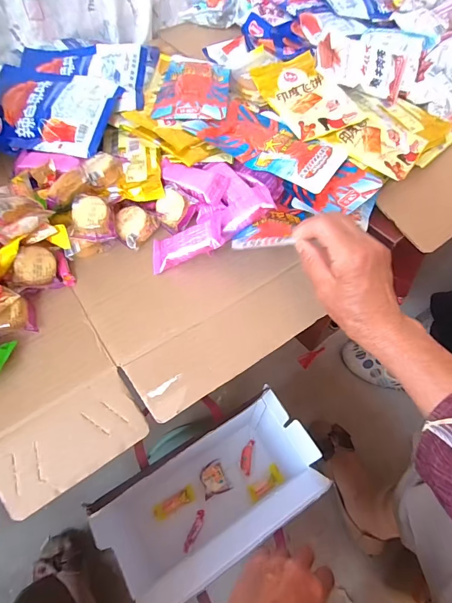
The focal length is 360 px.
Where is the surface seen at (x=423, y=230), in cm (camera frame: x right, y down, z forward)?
(25.9, -9.3, 47.6)

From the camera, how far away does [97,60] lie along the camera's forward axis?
0.49 m

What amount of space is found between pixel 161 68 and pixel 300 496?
25.65 inches

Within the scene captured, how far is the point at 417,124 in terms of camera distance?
518mm

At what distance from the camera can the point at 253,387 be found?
86.0cm

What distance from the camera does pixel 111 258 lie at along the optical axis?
426 mm

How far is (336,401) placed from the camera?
2.686 ft

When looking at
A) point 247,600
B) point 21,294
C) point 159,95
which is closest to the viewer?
point 247,600

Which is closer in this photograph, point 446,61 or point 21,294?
point 21,294

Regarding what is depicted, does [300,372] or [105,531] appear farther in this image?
[300,372]

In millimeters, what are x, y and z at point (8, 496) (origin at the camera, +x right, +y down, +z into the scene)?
(-191, 171, 319)

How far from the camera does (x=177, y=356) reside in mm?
371

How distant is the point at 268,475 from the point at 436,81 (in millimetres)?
689

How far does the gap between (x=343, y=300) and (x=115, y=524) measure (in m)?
0.57

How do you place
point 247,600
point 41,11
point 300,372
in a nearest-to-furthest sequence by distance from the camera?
point 247,600, point 41,11, point 300,372

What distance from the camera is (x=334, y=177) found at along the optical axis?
464mm

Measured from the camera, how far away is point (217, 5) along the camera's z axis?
0.63 metres

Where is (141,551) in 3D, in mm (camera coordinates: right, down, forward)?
(-146, 429, 621)

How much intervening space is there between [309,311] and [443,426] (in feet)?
0.53

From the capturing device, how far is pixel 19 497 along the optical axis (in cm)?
32.1

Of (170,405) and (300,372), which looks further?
(300,372)

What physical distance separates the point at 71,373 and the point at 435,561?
0.42 metres

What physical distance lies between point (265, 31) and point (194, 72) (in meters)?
0.23
